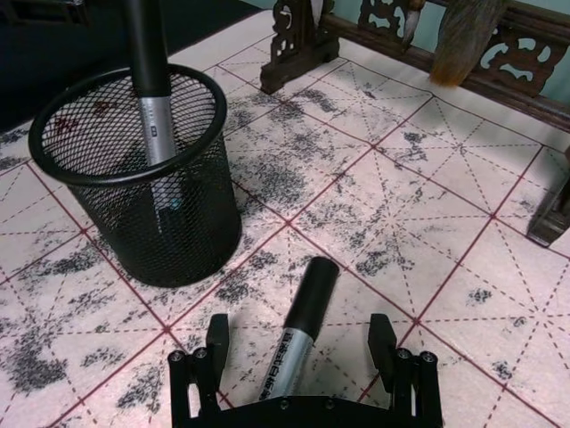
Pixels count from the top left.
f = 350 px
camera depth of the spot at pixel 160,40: 16.6 centimeters
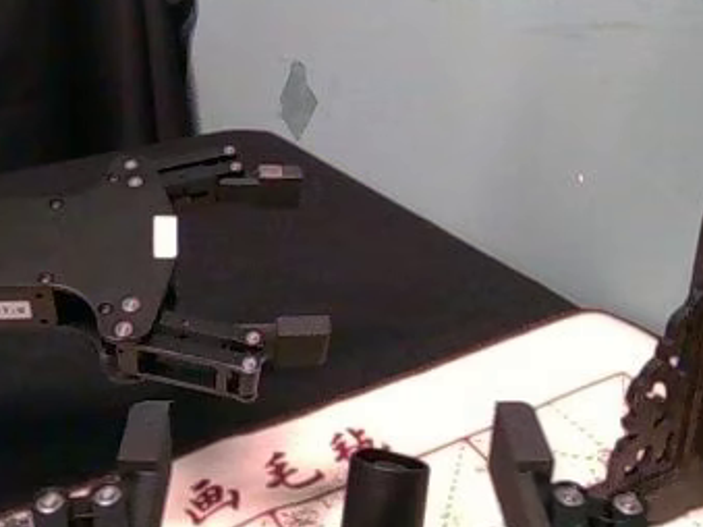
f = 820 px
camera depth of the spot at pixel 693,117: 42.0 centimeters
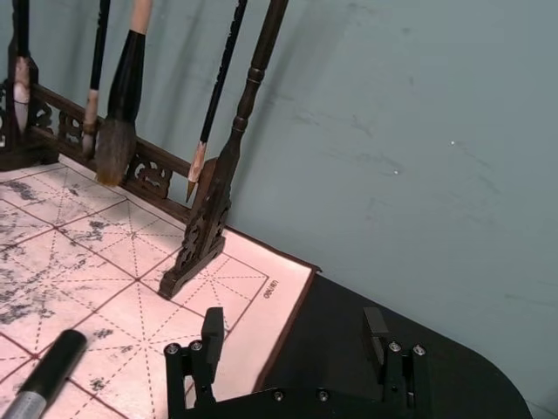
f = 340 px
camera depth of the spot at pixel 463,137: 35.8 centimeters
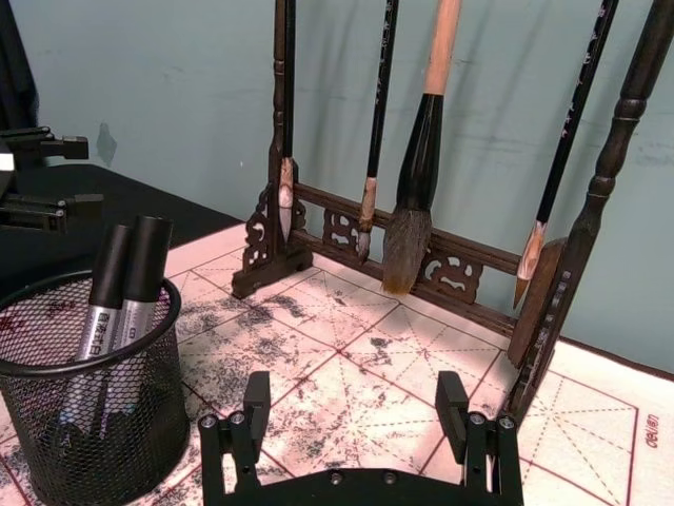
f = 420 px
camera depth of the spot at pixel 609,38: 30.2 centimeters
